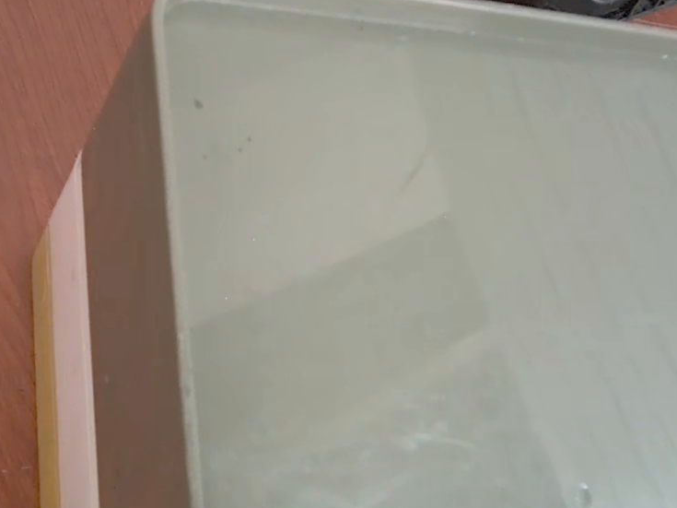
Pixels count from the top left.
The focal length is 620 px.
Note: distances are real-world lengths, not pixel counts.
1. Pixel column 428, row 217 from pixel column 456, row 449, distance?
2 in
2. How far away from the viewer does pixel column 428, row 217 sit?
6 in
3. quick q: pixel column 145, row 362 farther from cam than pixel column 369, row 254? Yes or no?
no
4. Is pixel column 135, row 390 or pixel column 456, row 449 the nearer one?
pixel column 135, row 390
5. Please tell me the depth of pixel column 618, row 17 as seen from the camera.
15 in
